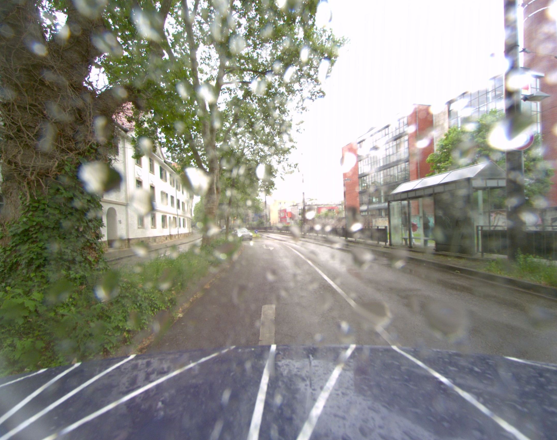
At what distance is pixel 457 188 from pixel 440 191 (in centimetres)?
68

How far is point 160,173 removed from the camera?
28087 mm

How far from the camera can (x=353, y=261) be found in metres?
9.99

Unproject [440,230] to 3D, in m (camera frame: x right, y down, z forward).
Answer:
(6.06, 0.39, 8.92)

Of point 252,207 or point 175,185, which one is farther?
point 252,207

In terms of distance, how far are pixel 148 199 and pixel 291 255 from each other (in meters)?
18.7

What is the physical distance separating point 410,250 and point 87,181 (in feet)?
37.2

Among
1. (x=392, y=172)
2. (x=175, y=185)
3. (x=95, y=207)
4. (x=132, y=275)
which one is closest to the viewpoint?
(x=95, y=207)

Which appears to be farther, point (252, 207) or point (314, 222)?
point (252, 207)

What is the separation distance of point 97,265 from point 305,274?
5.70 meters

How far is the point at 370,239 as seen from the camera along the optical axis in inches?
542

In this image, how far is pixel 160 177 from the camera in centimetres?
2813

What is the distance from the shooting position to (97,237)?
364 centimetres

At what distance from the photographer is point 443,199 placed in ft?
28.7

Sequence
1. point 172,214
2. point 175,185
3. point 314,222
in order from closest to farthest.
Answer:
1. point 172,214
2. point 175,185
3. point 314,222

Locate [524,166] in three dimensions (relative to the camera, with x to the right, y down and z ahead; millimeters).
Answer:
(22643, -4832, 22242)

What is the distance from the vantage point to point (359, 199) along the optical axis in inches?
1838

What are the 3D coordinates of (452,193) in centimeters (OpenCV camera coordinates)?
(613, -91, 843)

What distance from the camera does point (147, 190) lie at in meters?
23.9

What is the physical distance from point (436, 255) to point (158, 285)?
9.48 meters

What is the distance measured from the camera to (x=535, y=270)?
539 centimetres

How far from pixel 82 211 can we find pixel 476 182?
1026 centimetres

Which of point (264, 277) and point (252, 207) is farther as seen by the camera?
point (252, 207)
